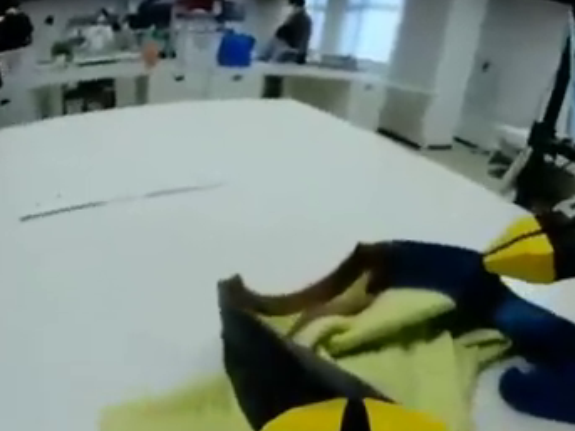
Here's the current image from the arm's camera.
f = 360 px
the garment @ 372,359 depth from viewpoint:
8.4 in.
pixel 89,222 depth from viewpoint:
14.3 in.
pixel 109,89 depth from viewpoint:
150.9 in.
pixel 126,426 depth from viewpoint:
6.0 in.
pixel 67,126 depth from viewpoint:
29.0 in.
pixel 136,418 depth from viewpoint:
6.2 in.
